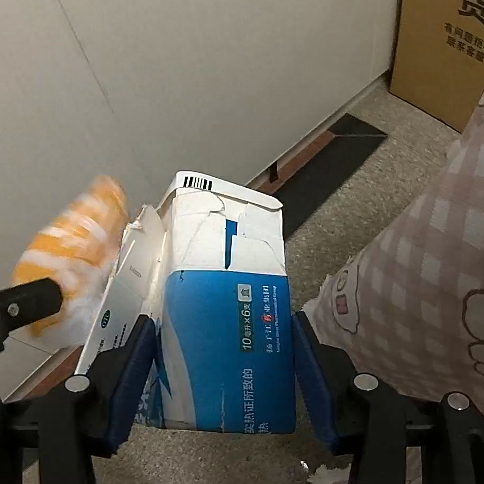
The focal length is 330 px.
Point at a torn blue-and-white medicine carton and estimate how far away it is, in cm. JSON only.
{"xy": [200, 262], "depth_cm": 12.3}
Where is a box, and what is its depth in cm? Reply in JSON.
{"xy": [453, 37], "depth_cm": 60.6}
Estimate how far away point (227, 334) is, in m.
0.11
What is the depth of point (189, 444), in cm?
54.6
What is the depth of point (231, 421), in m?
0.10
